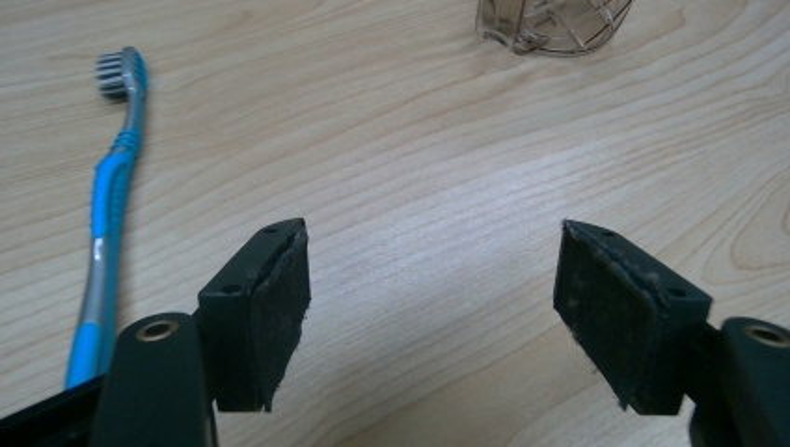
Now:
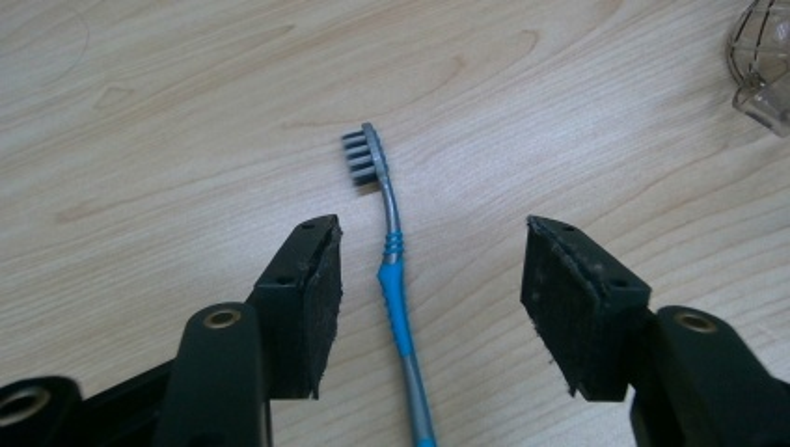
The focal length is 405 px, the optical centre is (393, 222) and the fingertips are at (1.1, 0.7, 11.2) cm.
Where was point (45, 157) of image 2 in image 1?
out of view
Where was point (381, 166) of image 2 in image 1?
[130, 80]
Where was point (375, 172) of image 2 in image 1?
[123, 84]
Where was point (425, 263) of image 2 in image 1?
[164, 167]
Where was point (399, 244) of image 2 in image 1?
[131, 141]
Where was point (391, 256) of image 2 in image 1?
[117, 149]
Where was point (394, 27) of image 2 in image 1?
out of view
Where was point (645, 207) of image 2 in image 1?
[403, 117]
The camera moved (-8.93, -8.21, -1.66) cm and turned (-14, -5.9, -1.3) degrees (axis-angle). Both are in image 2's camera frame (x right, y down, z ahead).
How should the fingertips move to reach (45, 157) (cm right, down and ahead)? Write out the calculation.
Same point in image 1: out of view, so can't triangulate
Depth ≈ 20.3 cm
Right of the camera ≈ -17.6 cm
Down from the camera ≈ -3.3 cm
From the fingertips = (right, down, depth) - fingertips = (-17.6, -3.3, 20.3) - (1.1, 0.7, 11.2) = (-18.7, -4.0, 9.1) cm
If I closed now, would that point be between the fingertips? no
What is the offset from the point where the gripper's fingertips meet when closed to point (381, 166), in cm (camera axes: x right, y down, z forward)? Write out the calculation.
Same point in image 1: (130, 80)
Lens distortion: small
Corrected for the turn = (130, 80) rotated by (14, 5.9, 1.3) degrees = (162, -37)
Disparity in x = 162 - 381 = -219 px
Pixels from centre = 162 - 393 = -231 px
Depth = (focal length * move right - pixels from centre * move ahead) / disparity = (405 * (-8.93) - (-231) * (-1.66)) / (-219) = (-3616.65 - 383.46) / (-219) = -4000.11 / (-219) = 18.3 cm
Right of the camera = (x - centre x) * depth / focal length = (381 - 393) * 18.3 / 405 = -0.5 cm
Down from the camera = (y - centre y) * depth / focal length = (166 - 222) * 18.3 / 405 = -2.5 cm
From the fingertips = (right, down, depth) - fingertips = (-0.5, -2.5, 18.3) - (1.1, 0.7, 11.2) = (-1.6, -3.2, 7.1) cm
If I closed now, would that point be between the fingertips? no
